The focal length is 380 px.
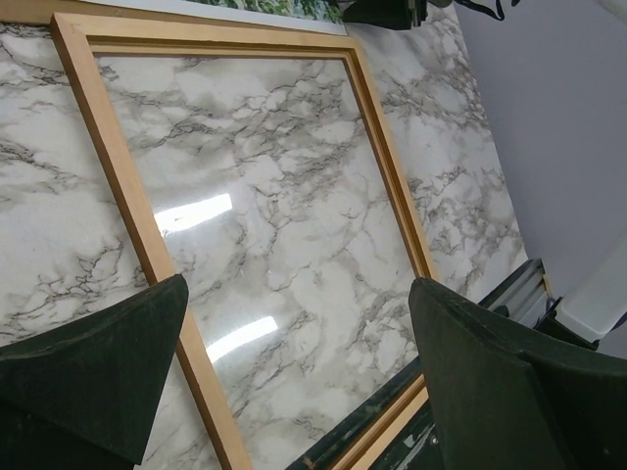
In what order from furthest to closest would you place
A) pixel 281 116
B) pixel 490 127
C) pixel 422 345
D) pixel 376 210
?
pixel 490 127 → pixel 376 210 → pixel 281 116 → pixel 422 345

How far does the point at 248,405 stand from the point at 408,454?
225mm

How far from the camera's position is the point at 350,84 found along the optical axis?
1.579 ft

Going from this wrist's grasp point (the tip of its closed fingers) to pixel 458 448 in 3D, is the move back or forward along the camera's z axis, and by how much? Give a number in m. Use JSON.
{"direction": "back", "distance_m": 0.049}

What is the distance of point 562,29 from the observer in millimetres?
650

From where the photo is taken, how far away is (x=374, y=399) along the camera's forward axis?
1.364 ft

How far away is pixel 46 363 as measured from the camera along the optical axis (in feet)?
0.232

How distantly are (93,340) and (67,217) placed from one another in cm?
21.0

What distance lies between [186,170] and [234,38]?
0.446ft

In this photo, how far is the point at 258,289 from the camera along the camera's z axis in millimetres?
344

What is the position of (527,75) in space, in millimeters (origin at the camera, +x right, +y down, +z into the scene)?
(390, -302, 701)

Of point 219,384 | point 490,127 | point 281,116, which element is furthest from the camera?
point 490,127

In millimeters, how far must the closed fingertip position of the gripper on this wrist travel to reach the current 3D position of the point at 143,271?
179

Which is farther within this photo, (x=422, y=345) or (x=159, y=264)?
(x=159, y=264)

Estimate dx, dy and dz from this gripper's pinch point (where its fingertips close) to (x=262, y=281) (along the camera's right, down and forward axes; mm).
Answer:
(-43, 19, 199)

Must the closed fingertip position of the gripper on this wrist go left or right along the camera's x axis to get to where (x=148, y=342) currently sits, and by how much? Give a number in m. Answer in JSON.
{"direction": "left", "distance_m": 0.044}

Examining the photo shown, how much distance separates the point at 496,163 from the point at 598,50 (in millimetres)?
230

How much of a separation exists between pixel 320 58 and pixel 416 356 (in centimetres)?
38.1

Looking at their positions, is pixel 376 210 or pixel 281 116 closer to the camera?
pixel 281 116

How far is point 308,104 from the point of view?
0.425 m

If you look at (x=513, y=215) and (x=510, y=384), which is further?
(x=513, y=215)

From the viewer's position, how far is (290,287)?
36.8 centimetres

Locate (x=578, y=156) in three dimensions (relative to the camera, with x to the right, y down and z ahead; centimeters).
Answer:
(47.2, -15.0, 68.3)

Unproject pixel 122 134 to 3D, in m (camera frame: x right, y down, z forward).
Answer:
(-0.142, -0.077, 0.279)

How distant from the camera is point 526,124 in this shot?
72.2cm

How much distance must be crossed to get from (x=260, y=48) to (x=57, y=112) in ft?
0.662

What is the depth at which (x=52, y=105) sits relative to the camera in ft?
0.859
